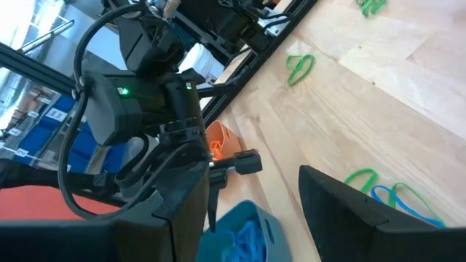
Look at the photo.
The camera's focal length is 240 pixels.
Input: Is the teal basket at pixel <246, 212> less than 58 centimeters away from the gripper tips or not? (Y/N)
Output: Y.
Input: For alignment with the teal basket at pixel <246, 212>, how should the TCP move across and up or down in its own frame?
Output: Move the gripper 0.8 centimeters right and 17.0 centimeters down.
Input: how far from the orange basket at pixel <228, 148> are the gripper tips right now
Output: About 36.2 centimeters straight-line.
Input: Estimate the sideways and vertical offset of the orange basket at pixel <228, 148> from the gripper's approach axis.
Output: Shift 2.0 centimeters left and 14.0 centimeters down.
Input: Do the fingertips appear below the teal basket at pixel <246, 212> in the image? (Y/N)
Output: N.
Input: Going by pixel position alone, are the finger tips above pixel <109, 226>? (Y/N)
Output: Y.
